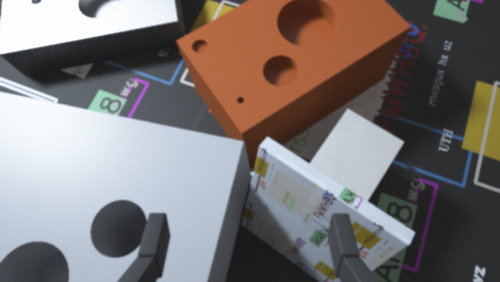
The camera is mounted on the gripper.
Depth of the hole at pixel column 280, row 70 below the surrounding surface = 1 cm
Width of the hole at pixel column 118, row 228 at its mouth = 3 cm
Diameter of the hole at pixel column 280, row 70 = 2 cm
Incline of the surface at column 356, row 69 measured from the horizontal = 90 deg
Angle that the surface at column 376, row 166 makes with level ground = 0 deg
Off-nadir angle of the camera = 21 deg
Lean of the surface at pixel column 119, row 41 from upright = 0 deg
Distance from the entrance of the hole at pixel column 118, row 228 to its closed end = 6 cm
